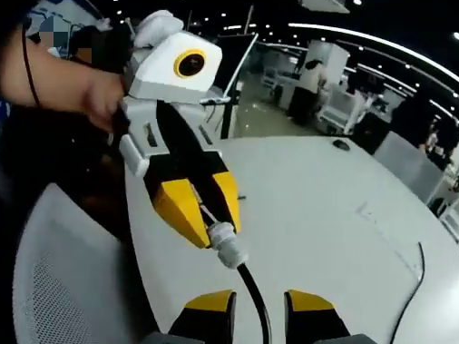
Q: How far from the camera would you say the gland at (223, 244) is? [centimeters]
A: Depth: 11.7 cm.
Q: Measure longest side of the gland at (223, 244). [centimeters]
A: I make the gland at (223, 244) about 3.1 cm.
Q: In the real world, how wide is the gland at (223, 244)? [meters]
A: Close to 0.016 m.
